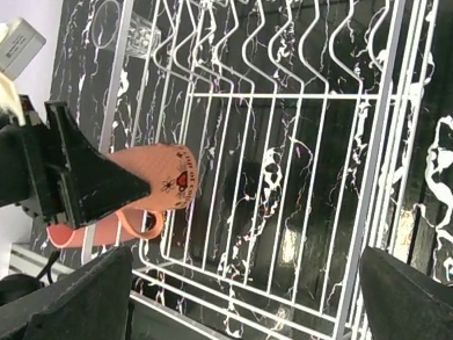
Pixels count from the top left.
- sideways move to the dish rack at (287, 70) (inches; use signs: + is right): +1.6
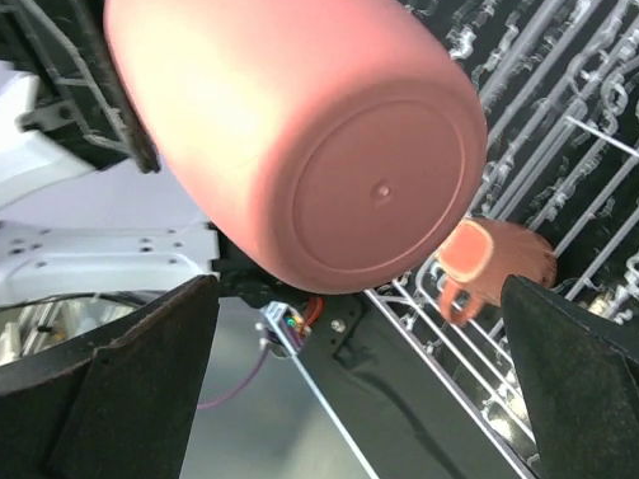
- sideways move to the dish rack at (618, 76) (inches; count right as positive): +8.9
